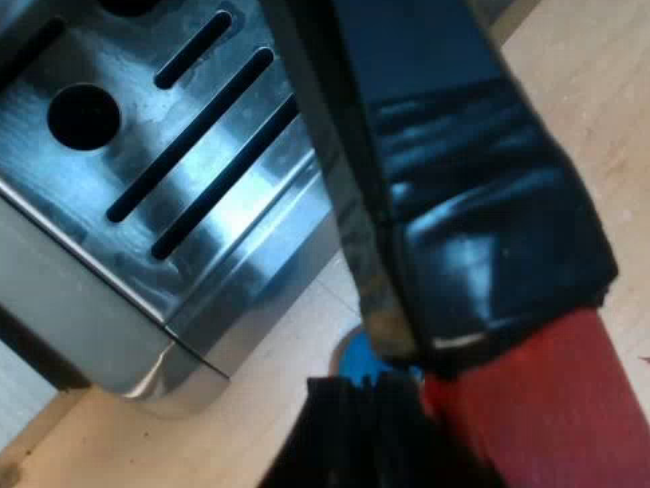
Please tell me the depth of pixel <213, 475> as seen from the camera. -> 0.270 m
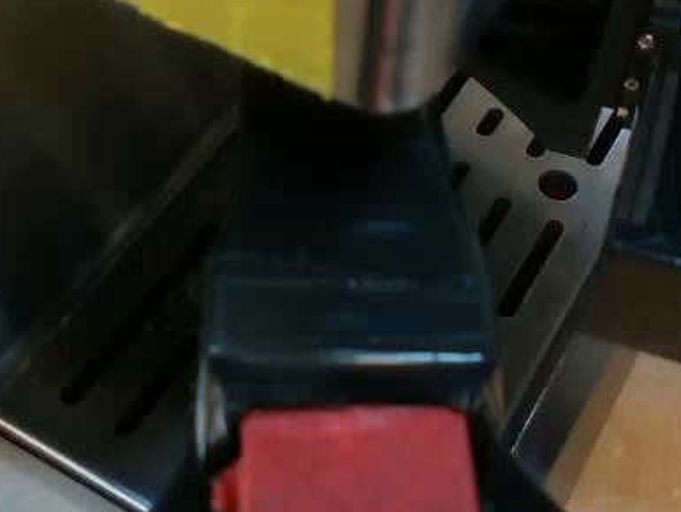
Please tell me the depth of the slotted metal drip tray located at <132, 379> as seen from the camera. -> 0.261 m
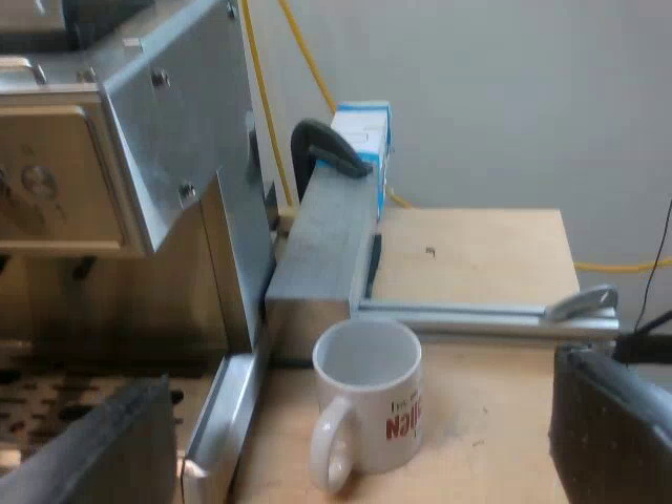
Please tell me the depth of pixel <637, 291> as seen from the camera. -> 1.310 m
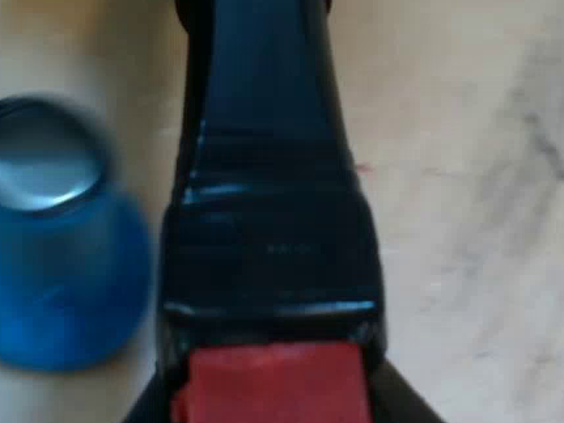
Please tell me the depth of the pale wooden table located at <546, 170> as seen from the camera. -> 0.243 m
